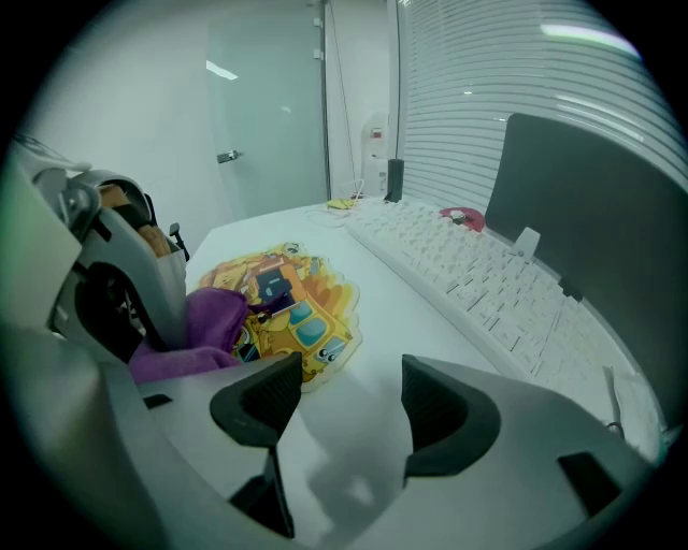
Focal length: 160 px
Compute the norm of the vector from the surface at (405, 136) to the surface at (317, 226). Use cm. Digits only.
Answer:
47.6
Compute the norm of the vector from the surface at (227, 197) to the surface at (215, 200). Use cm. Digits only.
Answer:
11.1
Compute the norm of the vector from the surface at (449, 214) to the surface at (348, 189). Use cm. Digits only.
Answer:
161.6
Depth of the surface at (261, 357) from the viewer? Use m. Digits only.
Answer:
0.113
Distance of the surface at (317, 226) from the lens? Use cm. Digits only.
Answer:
30.7
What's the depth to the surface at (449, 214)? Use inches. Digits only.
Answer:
11.0
